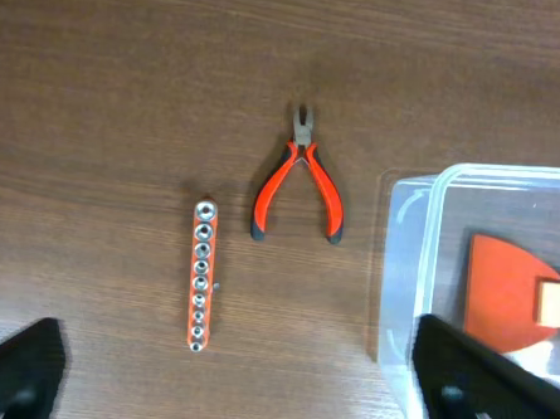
After turning the printed photo 180 degrees, which side of the orange socket strip is the scraper on, left or right?
left
Which way would a fan aimed from the scraper at the orange socket strip push the air, right or left as seen by the camera?
left
Imagine wiping the image blank with a sideways stroke beginning at the left border. Does the orange blade vanish ahead of the centre point?
no
If I push the orange blade from its right side, will it move away from the centre or toward the centre of the photo?
toward the centre
Once the picture is rotated 180 degrees, which would have the larger top-origin y pixel value, the scraper or the orange socket strip?
the orange socket strip
